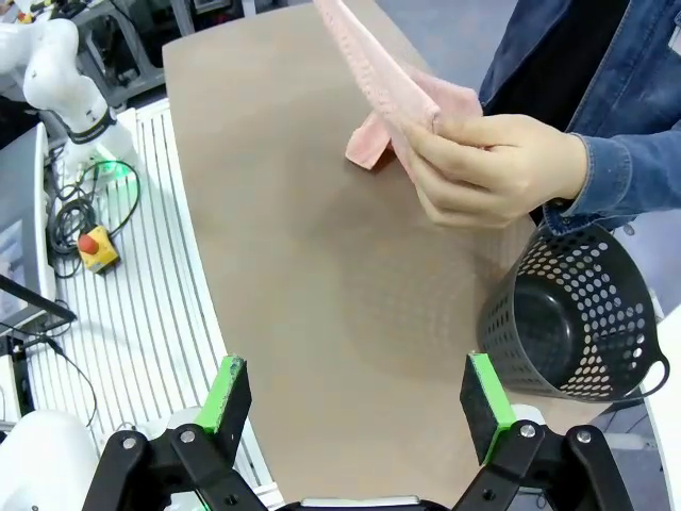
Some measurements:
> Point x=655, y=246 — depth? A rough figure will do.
Approximately 1659 millimetres
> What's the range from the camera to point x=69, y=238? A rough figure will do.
Approximately 791 millimetres
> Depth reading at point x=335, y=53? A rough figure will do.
Approximately 821 millimetres
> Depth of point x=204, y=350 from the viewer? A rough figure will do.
Approximately 722 millimetres
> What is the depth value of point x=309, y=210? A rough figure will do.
Approximately 673 millimetres
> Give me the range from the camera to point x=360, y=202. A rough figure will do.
Approximately 680 millimetres
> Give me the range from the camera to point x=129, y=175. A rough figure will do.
Approximately 857 millimetres
